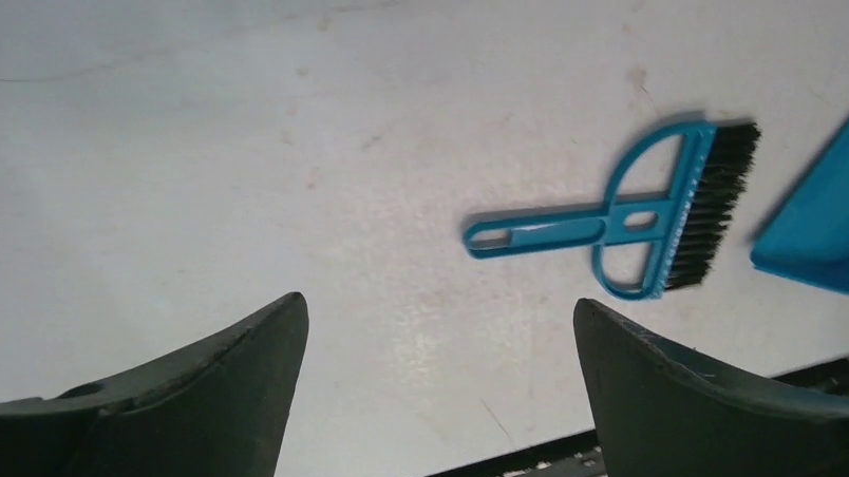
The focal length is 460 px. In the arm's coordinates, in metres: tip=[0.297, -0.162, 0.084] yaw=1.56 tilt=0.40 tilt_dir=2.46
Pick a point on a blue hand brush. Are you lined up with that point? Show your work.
Blue hand brush: at (684, 234)
Where the gripper would land: (400, 206)
Gap right in the image ≈ 0.162 m
Gap up in the image ≈ -0.036 m
Image right, in the arm's axes = (cos(yaw), sin(yaw)) = (cos(1.56), sin(1.56)) = (0.011, 1.000)
Image up, in the arm's axes = (-sin(yaw), cos(yaw)) = (-1.000, 0.011)
Move = gap right × image right + gap up × image up = 0.162 × (0.011, 1.000) + (-0.036) × (-1.000, 0.011) = (0.038, 0.162) m
Goal = tip + move = (0.297, -0.162) + (0.038, 0.162) = (0.335, 0.000) m
Length of the move = √(0.038² + 0.162²) = 0.166 m
Lined up (within 0.02 m)? 0.166 ≥ 0.02, so no
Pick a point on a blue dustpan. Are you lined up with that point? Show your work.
Blue dustpan: at (824, 243)
Where the gripper would land: (400, 206)
Gap right in the image ≈ 0.279 m
Gap up in the image ≈ -0.061 m
Image right, in the arm's axes = (cos(yaw), sin(yaw)) = (cos(1.56), sin(1.56)) = (0.011, 1.000)
Image up, in the arm's axes = (-sin(yaw), cos(yaw)) = (-1.000, 0.011)
Move = gap right × image right + gap up × image up = 0.279 × (0.011, 1.000) + (-0.061) × (-1.000, 0.011) = (0.064, 0.278) m
Goal = tip + move = (0.297, -0.162) + (0.064, 0.278) = (0.361, 0.116) m
Length of the move = √(0.064² + 0.278²) = 0.285 m
Lined up (within 0.02 m)? 0.285 ≥ 0.02, so no
